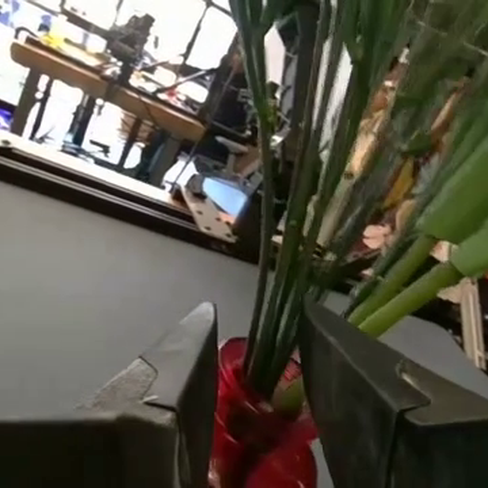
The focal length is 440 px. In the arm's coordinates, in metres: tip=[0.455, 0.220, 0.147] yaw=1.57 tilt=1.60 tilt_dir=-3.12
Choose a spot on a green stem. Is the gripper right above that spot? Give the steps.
Green stem: pixel (445, 277)
Where the gripper would land: (222, 396)
Gap right in the image ≈ 0.031 m
Gap up in the image ≈ -0.007 m (as if seen from straight overhead; perspective puts the point's pixel above the landing spot)
Image right, in the arm's axes = (cos(yaw), sin(yaw)) = (cos(1.57), sin(1.57)) = (0.001, 1.000)
Image up, in the arm's axes = (-sin(yaw), cos(yaw)) = (-1.000, 0.001)
Move = gap right × image right + gap up × image up = 0.031 × (0.001, 1.000) + (-0.007) × (-1.000, 0.001) = (0.007, 0.031) m
Goal = tip + move = (0.455, 0.220) + (0.007, 0.031) = (0.462, 0.251) m
Distance to move = √(0.007² + 0.031²) = 0.032 m
Lined up (within 0.02 m)? 0.032 ≥ 0.02, so no
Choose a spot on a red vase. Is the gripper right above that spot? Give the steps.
Red vase: pixel (260, 446)
Where the gripper would land: (222, 396)
Gap right in the image ≈ 0.014 m
Gap up in the image ≈ -0.005 m
Image right, in the arm's axes = (cos(yaw), sin(yaw)) = (cos(1.57), sin(1.57)) = (0.001, 1.000)
Image up, in the arm's axes = (-sin(yaw), cos(yaw)) = (-1.000, 0.001)
Move = gap right × image right + gap up × image up = 0.014 × (0.001, 1.000) + (-0.005) × (-1.000, 0.001) = (0.005, 0.014) m
Goal = tip + move = (0.455, 0.220) + (0.005, 0.014) = (0.460, 0.234) m
Distance to move = √(0.005² + 0.014²) = 0.015 m
Lined up (within 0.02 m)? 0.015 < 0.02, so yes
